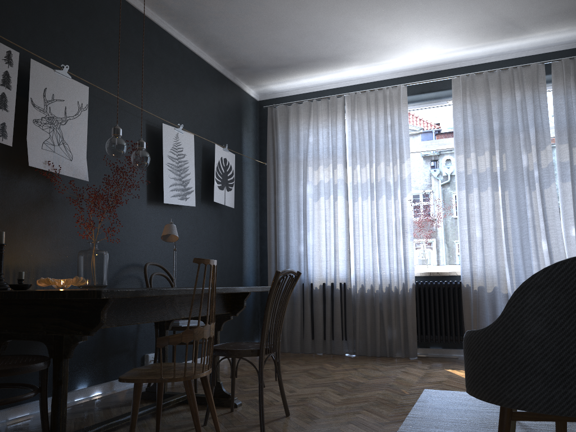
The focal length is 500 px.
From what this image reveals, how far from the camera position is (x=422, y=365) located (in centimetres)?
445

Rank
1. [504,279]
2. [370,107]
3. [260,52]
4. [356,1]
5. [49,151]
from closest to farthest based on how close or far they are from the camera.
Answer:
1. [49,151]
2. [356,1]
3. [504,279]
4. [260,52]
5. [370,107]

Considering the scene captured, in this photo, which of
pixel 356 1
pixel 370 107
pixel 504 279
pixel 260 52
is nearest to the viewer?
pixel 356 1

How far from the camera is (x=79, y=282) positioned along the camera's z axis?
108 inches

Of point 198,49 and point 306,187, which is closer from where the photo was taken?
point 198,49

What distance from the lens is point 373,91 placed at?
5326 mm

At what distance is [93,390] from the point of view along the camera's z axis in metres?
3.31

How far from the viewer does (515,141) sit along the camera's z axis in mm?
4692

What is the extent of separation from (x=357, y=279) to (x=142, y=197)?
2.34 metres

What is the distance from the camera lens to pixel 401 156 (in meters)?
5.09

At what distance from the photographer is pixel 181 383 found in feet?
12.3

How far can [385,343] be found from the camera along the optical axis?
5001mm

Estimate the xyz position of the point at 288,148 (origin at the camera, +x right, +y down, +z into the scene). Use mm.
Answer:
(10, -854, 5666)

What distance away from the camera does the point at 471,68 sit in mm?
5132

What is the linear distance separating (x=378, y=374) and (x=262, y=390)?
173 centimetres

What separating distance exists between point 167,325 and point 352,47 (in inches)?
125

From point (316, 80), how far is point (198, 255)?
2.42 meters

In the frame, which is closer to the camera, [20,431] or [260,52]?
[20,431]

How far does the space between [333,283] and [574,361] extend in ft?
12.8

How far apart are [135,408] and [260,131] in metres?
4.40

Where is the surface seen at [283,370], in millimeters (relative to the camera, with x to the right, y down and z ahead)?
(-41, 1255, 4260)

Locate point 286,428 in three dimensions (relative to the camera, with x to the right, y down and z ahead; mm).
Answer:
(-10, 1050, 2555)

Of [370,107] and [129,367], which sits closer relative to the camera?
[129,367]
